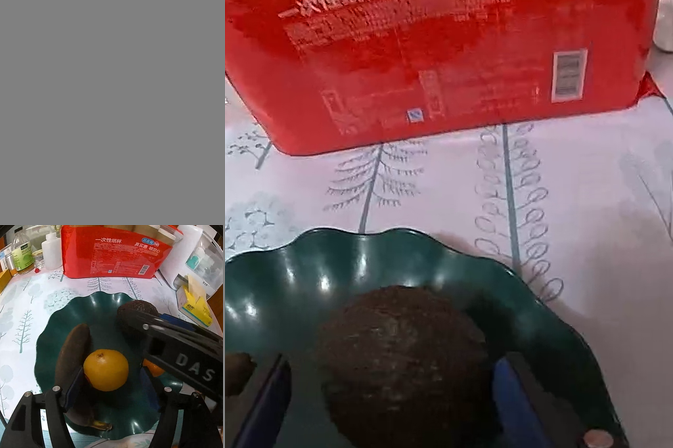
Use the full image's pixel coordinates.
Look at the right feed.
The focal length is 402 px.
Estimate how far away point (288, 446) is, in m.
0.157
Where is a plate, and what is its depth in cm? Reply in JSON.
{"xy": [285, 276], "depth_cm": 19.6}
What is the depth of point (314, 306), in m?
0.190
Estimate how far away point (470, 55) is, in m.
0.201
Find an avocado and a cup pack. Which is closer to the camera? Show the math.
Avocado: at (404, 381), depth ≈ 11.3 cm
Cup pack: at (444, 32), depth ≈ 18.7 cm
Comparison: 11.3 < 18.7
Closer: avocado
